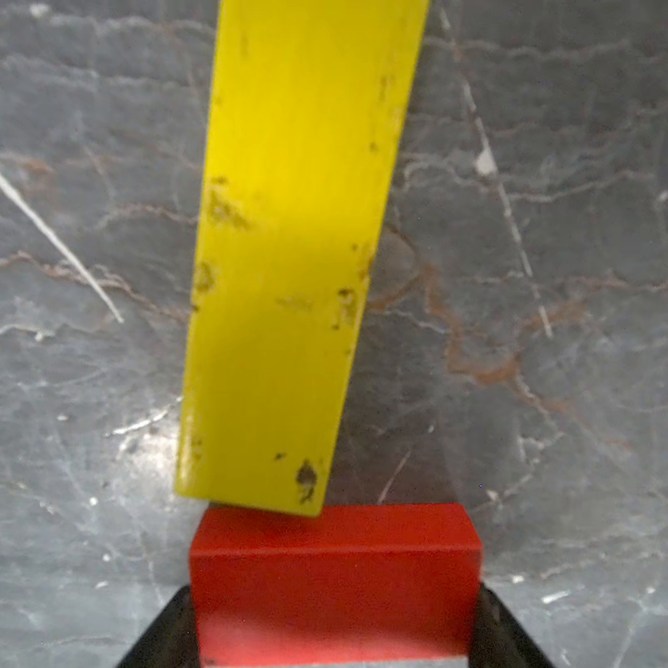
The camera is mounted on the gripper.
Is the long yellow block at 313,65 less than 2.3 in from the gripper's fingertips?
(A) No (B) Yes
(A) No

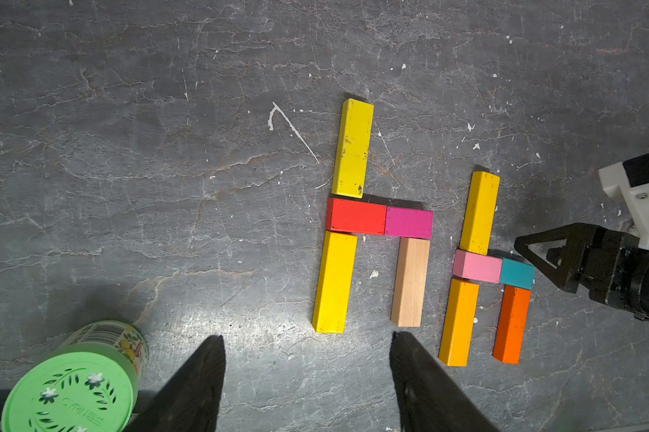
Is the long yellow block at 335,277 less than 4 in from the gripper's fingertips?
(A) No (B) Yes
(A) No

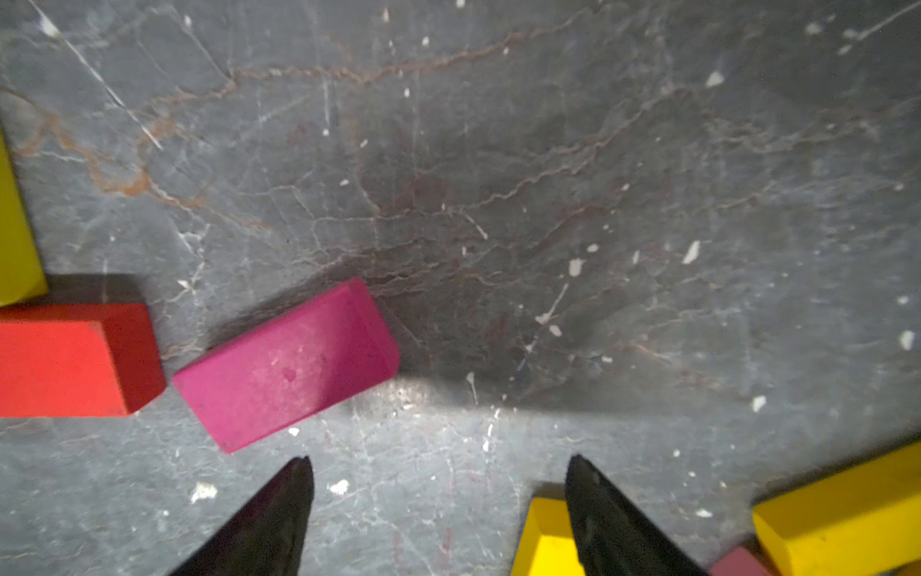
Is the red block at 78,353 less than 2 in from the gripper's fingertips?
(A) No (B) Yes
(A) No

